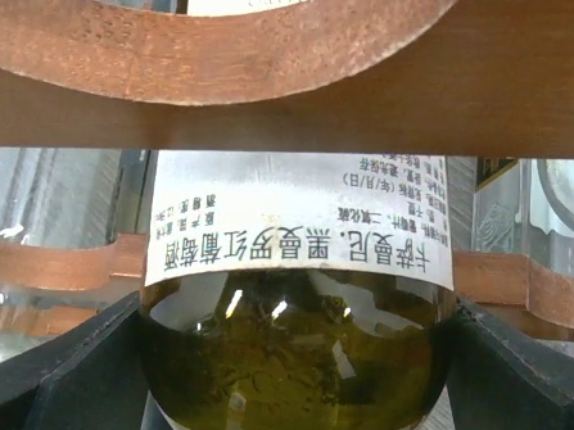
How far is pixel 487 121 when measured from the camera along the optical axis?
0.076 m

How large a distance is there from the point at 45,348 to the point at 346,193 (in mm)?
63

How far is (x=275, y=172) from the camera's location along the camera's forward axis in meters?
0.105

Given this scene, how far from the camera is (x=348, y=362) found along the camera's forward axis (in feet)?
0.328

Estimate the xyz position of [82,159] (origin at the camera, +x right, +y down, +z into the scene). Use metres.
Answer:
(-0.125, -0.034, 0.348)

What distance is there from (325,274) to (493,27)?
0.174ft

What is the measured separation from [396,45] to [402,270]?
5.1cm

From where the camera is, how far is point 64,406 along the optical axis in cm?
9.0

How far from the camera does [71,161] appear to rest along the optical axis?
0.348 meters

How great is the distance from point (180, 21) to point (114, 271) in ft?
0.350

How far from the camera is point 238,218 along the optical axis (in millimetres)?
104

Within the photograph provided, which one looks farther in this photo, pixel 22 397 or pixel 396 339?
pixel 396 339

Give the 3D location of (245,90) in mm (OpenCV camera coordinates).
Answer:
(-6, -17, 78)

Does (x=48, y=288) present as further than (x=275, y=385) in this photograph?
Yes

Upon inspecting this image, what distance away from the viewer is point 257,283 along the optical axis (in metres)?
0.101

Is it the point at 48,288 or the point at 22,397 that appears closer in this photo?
the point at 22,397

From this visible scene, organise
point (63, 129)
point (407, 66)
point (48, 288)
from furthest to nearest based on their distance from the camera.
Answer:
point (48, 288)
point (63, 129)
point (407, 66)

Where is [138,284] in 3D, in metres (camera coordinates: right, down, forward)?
(-0.047, 0.022, 0.177)

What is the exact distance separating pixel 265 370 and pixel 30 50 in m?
0.063

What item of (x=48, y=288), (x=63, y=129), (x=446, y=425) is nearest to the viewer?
(x=63, y=129)

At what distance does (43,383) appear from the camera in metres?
0.086

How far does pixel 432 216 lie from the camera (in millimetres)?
114

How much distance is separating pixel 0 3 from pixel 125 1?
0.328 m
